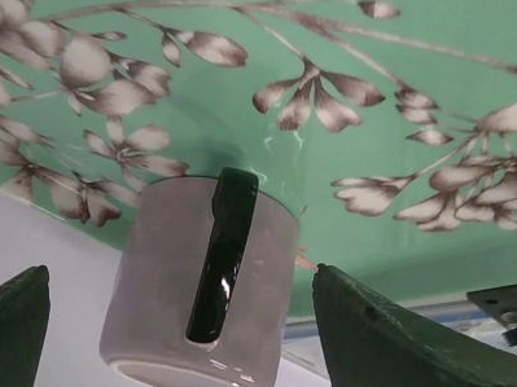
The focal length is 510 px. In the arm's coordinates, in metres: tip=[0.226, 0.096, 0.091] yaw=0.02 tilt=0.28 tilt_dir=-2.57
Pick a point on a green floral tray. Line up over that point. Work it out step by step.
Green floral tray: at (495, 1)
Spot straight below the gripper: (231, 92)
Offset right in the image ≈ 0.069 m
Offset up in the image ≈ 0.050 m
Image right, in the arm's axes = (cos(yaw), sin(yaw)) = (cos(0.02), sin(0.02)) = (1.000, 0.020)
Image up, in the arm's axes = (-sin(yaw), cos(yaw)) = (-0.020, 1.000)
Move = offset right · image right + offset up · image up = 0.069 · (1.000, 0.020) + 0.050 · (-0.020, 1.000) = (0.068, 0.051) m
Goal = tip + move = (0.226, 0.096) + (0.068, 0.051) = (0.294, 0.147) m
Distance to move = √(0.068² + 0.051²) = 0.085 m
Already lined up (within 0.02 m)? 0.085 ≥ 0.02, so no
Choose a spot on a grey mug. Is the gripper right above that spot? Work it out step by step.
Grey mug: at (152, 273)
Spot straight below the gripper: (231, 92)
Offset right in the image ≈ -0.021 m
Offset up in the image ≈ -0.070 m
Image right, in the arm's axes = (cos(yaw), sin(yaw)) = (cos(0.02), sin(0.02)) = (1.000, 0.020)
Image up, in the arm's axes = (-sin(yaw), cos(yaw)) = (-0.020, 1.000)
Move = offset right · image right + offset up · image up = -0.021 · (1.000, 0.020) + (-0.070) · (-0.020, 1.000) = (-0.020, -0.070) m
Goal = tip + move = (0.226, 0.096) + (-0.020, -0.070) = (0.206, 0.026) m
Distance to move = √((-0.020)² + (-0.070)²) = 0.073 m
Lined up (within 0.02 m)? 0.073 ≥ 0.02, so no
